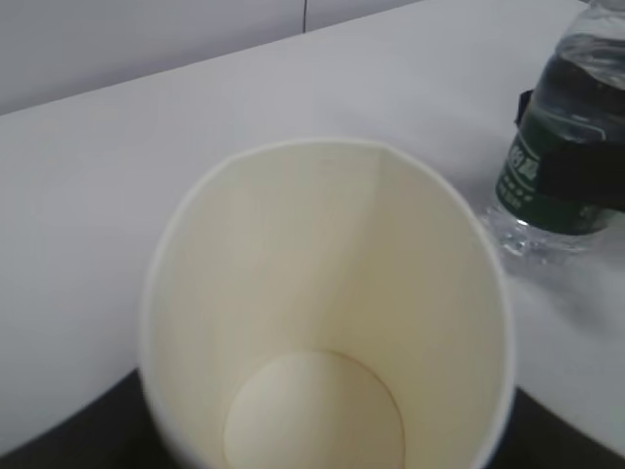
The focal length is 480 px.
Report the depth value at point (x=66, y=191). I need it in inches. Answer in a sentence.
From where the picture was taken, point (x=66, y=191) is about 12.1 inches away.
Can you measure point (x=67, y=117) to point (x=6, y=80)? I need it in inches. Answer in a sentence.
A string stretched from point (x=67, y=117) to point (x=6, y=80) would measure 2.0 inches.
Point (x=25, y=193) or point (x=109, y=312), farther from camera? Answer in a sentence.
As for point (x=25, y=193) and point (x=109, y=312), the farther away is point (x=25, y=193).
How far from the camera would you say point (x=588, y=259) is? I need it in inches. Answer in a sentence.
In this image, the depth of point (x=588, y=259) is roughly 11.6 inches.
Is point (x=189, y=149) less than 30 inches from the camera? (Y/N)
Y.
